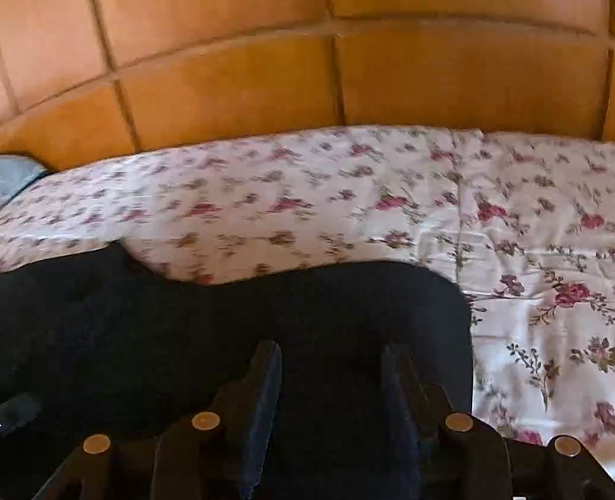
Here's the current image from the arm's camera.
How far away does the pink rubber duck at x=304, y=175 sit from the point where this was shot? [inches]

No pink rubber duck visible

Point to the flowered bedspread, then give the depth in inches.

x=602, y=268, 8.5 inches

